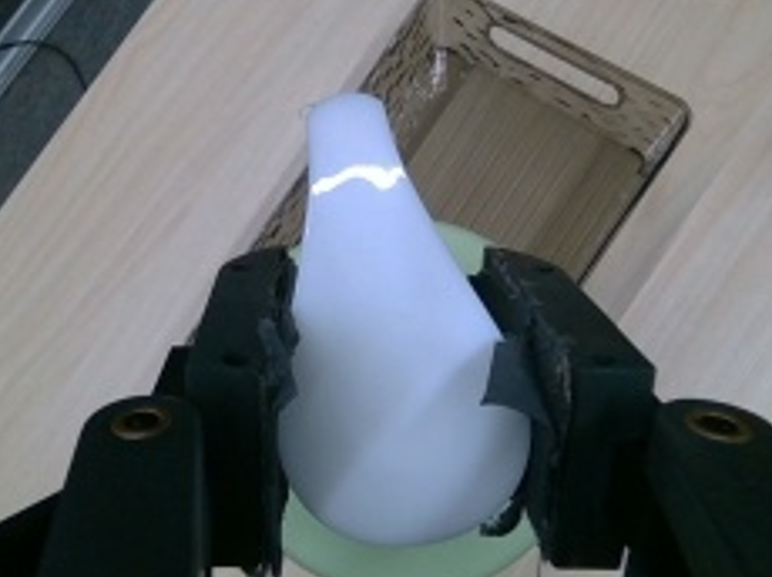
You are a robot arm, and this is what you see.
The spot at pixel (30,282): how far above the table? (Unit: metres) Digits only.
0.000
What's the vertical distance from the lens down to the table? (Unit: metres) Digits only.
0.447
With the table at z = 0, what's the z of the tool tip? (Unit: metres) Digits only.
0.334
